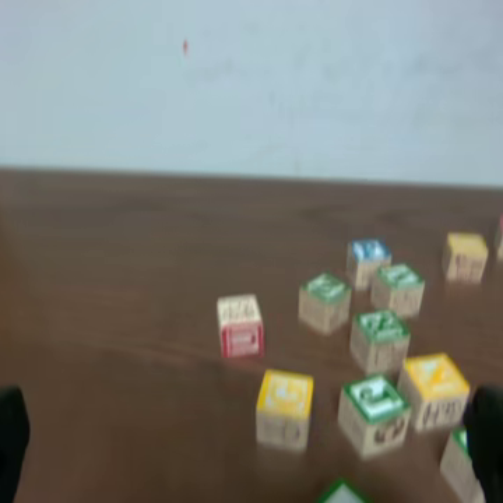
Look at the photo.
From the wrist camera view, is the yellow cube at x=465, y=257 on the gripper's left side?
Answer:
No.
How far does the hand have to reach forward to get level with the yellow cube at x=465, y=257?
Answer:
Approximately 27.9 centimetres.
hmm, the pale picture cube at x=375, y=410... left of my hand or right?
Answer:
Right.
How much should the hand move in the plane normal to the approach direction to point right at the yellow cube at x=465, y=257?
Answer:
Right by 19.2 centimetres / down by 10.4 centimetres.
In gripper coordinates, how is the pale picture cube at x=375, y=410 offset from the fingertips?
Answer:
Right by 7.4 centimetres / down by 11.9 centimetres / forward by 11.8 centimetres.
